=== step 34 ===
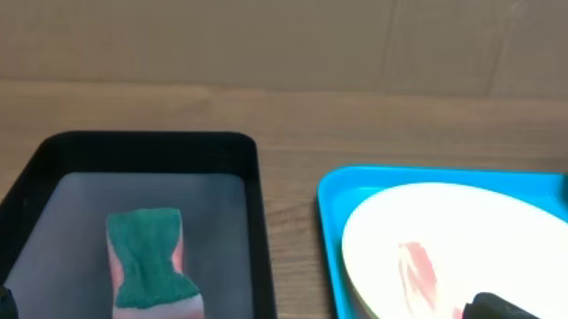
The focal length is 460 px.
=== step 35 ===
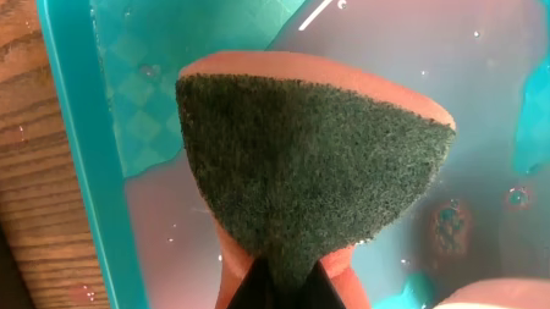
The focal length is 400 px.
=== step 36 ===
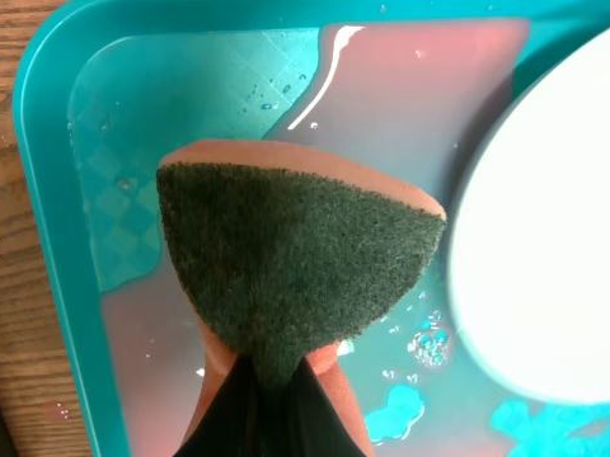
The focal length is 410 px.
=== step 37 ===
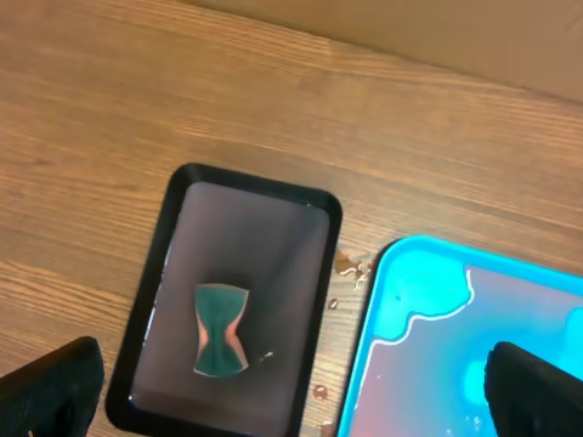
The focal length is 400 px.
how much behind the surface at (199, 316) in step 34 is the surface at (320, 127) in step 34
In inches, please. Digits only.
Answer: 9.9
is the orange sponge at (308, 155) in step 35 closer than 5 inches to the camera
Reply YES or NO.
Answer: YES
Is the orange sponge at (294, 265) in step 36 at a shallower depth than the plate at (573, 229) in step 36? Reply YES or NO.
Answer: YES
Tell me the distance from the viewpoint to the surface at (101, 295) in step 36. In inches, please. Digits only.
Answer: 7.3
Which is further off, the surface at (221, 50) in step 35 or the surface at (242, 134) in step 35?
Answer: surface at (221, 50) in step 35
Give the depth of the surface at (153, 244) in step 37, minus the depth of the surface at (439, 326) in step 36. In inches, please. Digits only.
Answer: 8.5
